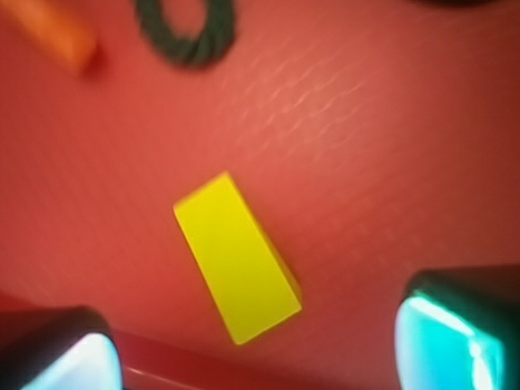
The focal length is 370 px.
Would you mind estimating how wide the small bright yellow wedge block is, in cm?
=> 3.0
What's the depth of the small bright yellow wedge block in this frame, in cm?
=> 14.5
